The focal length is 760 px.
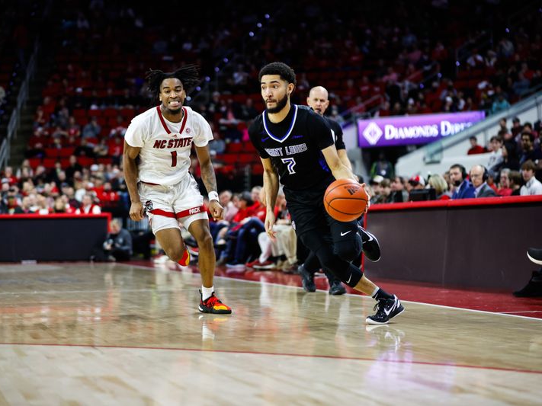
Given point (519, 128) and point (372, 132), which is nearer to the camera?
point (519, 128)

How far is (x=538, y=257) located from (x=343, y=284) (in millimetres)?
2810

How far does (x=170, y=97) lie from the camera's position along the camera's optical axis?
6.20 metres

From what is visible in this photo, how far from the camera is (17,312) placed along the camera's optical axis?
640cm

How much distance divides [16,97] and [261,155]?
2132 centimetres

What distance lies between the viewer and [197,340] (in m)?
4.75

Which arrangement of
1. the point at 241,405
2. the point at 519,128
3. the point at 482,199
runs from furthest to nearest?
1. the point at 519,128
2. the point at 482,199
3. the point at 241,405

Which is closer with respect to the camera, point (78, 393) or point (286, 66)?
point (78, 393)

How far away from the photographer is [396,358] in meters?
4.11

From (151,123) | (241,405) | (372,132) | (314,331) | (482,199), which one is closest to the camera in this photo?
(241,405)

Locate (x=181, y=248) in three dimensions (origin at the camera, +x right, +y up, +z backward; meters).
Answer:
(-0.76, -0.38, -6.38)

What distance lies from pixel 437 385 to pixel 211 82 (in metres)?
21.8

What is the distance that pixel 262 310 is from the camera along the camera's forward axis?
21.5ft

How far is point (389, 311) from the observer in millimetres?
5578

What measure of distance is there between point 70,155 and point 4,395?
1872cm

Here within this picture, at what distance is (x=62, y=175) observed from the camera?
19.1 m

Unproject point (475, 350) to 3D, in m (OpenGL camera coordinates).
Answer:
(1.17, -0.85, -4.38)

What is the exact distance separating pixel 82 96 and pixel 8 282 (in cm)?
1449

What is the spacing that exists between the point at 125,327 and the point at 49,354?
3.98 ft

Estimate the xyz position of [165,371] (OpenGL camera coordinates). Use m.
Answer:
(-0.52, -0.83, -3.75)

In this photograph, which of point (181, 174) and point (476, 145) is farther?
point (476, 145)

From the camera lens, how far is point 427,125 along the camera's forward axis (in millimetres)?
18471

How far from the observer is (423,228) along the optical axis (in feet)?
32.0
